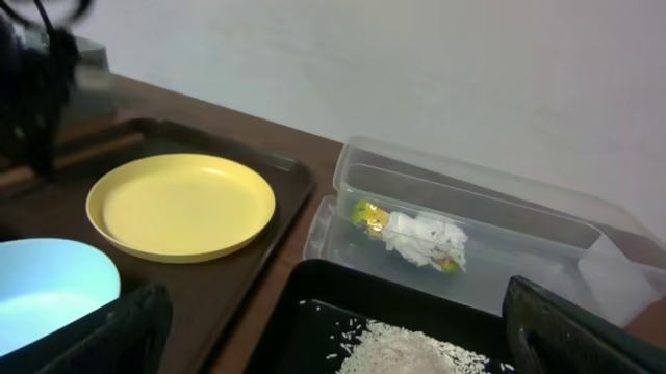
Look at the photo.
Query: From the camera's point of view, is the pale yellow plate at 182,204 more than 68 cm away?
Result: Nope.
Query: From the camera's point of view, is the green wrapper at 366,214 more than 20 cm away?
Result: Yep.
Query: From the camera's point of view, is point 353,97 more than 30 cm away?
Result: Yep.
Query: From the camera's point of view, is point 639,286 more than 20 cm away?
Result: Yep.
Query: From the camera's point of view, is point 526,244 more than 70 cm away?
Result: Nope.
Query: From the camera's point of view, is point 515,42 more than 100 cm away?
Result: Nope.
